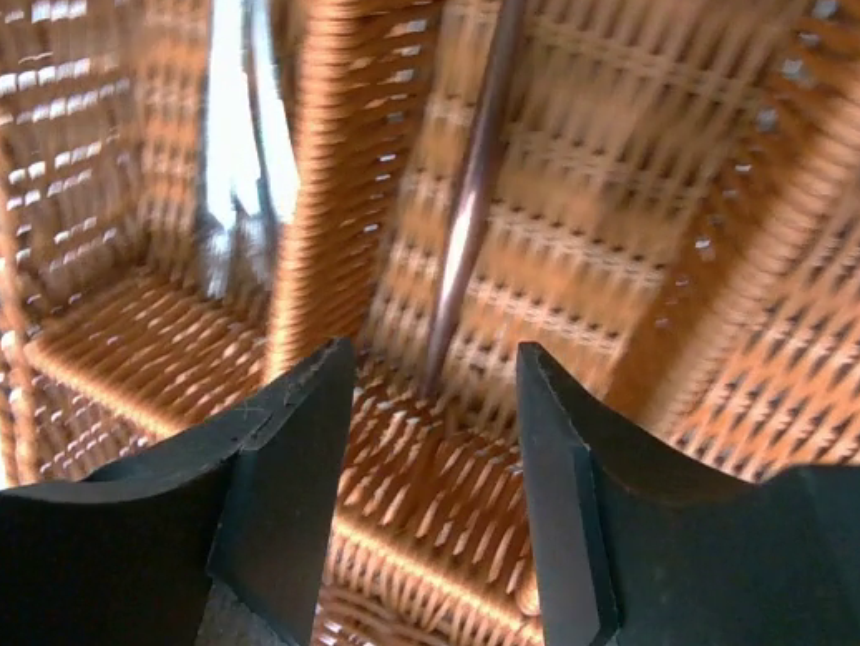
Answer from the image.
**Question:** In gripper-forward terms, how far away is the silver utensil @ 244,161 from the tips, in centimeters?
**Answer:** 7.2 centimeters

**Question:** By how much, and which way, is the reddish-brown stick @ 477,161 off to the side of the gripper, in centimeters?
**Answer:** 1.1 centimeters to the right

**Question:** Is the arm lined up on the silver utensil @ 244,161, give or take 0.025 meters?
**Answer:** No

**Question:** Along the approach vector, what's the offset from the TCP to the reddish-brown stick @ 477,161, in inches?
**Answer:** 2.1 inches

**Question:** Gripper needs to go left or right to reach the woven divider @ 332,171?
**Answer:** Left

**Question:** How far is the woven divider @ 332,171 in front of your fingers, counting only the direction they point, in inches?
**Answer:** 1.0 inches

